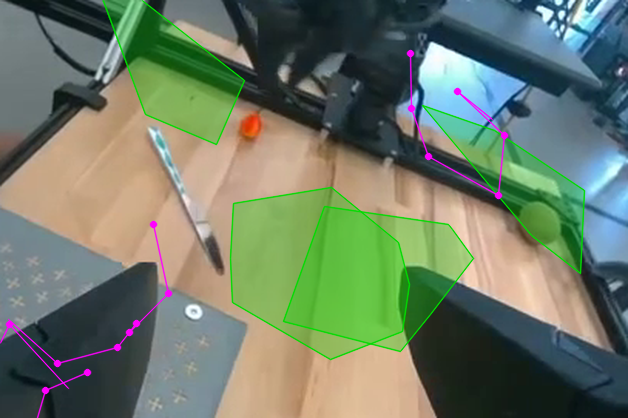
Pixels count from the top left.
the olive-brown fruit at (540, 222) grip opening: 5.9 cm
